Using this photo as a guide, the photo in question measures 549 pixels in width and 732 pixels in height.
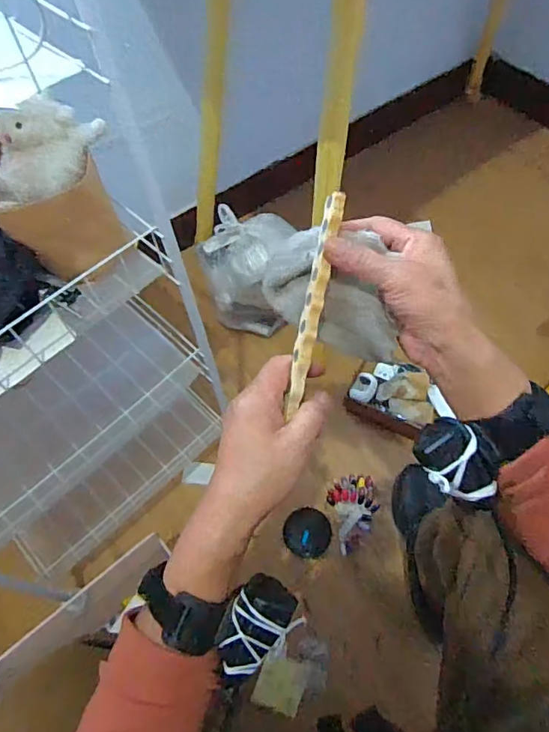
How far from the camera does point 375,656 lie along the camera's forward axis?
77.4 cm

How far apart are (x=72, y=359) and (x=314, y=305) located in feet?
1.622

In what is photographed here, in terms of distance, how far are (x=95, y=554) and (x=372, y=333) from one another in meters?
0.701

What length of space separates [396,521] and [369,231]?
2.071ft

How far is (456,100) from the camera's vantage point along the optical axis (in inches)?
56.36

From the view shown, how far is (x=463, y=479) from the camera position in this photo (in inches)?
13.57

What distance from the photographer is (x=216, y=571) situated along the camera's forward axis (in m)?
0.330

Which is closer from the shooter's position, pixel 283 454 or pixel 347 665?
pixel 283 454

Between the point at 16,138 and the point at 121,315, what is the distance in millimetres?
331

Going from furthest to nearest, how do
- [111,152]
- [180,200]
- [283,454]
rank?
[180,200], [111,152], [283,454]

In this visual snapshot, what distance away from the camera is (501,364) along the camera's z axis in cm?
33.5

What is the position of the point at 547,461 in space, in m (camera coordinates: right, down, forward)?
(0.185, 0.065, 0.331)

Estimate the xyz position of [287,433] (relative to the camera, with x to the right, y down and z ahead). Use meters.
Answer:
(0.010, 0.046, 0.342)

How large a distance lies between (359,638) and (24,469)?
56.6cm

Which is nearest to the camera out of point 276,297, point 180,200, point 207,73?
point 276,297

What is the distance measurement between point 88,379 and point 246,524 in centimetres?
48.8

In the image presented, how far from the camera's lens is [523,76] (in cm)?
132.8

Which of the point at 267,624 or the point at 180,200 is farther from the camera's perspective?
the point at 180,200

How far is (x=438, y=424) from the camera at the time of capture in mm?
348

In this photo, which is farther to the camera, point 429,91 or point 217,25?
point 429,91

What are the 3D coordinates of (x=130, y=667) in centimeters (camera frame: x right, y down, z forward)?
(-9.7, 20.4, 34.6)

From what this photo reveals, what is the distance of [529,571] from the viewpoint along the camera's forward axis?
16.67 inches

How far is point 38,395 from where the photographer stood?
2.370ft
